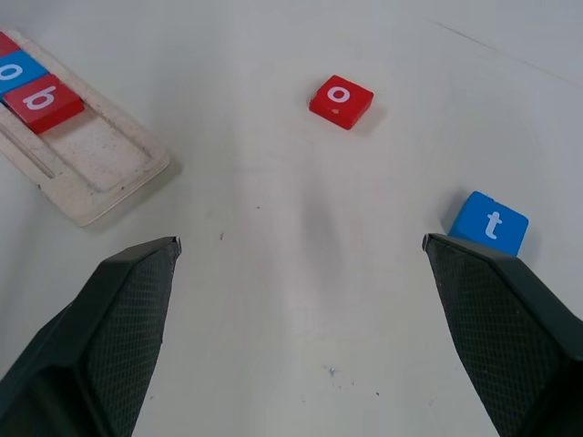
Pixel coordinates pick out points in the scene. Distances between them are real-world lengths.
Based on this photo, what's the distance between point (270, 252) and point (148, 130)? around 106 mm
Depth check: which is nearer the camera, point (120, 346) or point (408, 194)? point (120, 346)
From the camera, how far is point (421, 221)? around 192 mm
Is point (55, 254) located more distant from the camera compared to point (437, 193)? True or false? false
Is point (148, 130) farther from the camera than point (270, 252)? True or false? true
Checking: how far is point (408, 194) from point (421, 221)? around 18 mm
